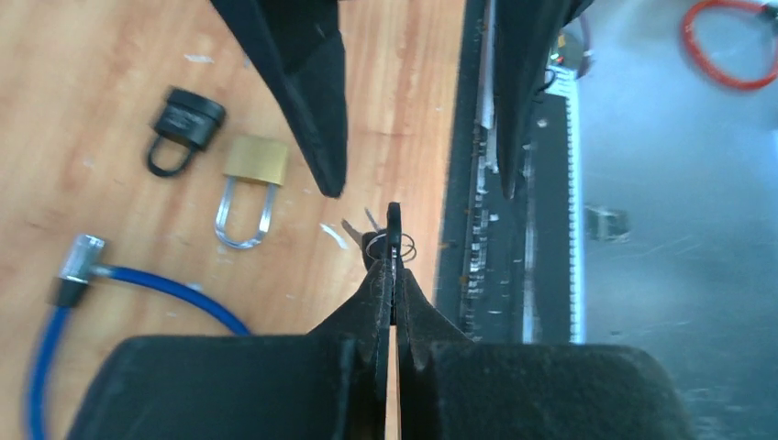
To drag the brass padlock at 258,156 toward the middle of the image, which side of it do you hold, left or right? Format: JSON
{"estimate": "right"}
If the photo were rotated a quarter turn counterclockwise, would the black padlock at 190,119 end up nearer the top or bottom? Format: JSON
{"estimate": "bottom"}
